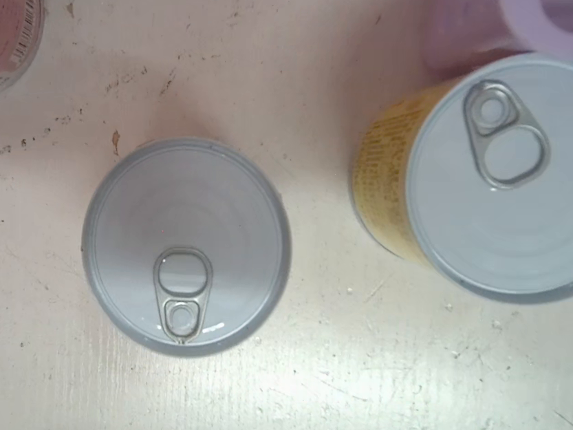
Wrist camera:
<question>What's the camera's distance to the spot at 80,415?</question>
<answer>roughly 0.222 m</answer>
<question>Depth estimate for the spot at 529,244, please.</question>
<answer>roughly 0.186 m</answer>
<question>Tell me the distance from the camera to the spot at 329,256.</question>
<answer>roughly 0.233 m</answer>
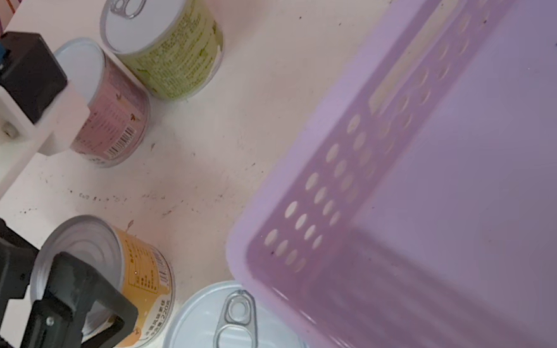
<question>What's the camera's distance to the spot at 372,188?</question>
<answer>roughly 0.271 m</answer>
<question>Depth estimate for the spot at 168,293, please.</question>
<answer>roughly 0.275 m</answer>
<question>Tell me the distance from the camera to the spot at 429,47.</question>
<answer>roughly 0.241 m</answer>
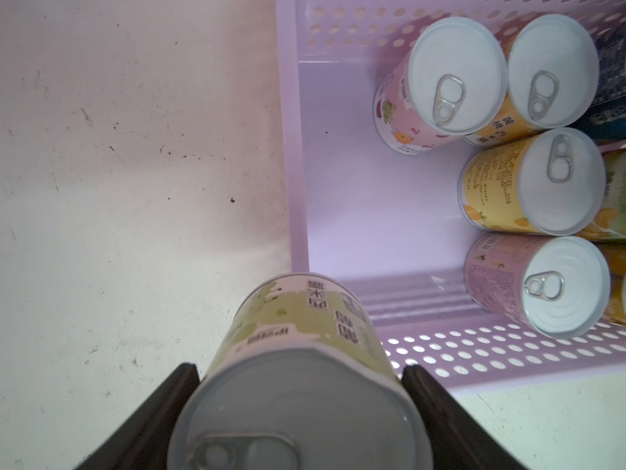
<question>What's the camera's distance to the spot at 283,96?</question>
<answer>roughly 0.151 m</answer>
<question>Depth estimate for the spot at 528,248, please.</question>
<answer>roughly 0.217 m</answer>
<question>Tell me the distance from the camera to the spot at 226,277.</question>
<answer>roughly 0.233 m</answer>
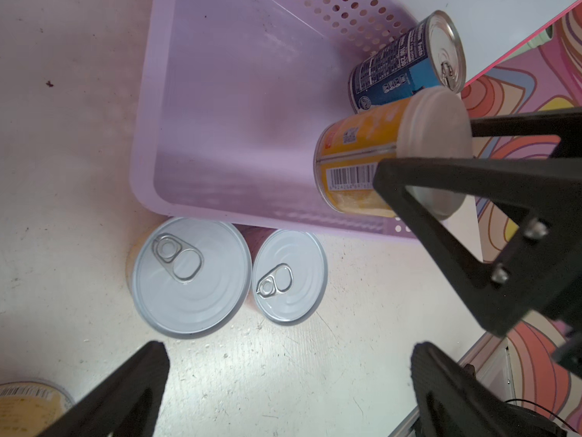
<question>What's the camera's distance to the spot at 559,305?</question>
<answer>roughly 0.092 m</answer>
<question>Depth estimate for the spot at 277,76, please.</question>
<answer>roughly 0.279 m</answer>
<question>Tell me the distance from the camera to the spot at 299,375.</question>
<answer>roughly 0.280 m</answer>
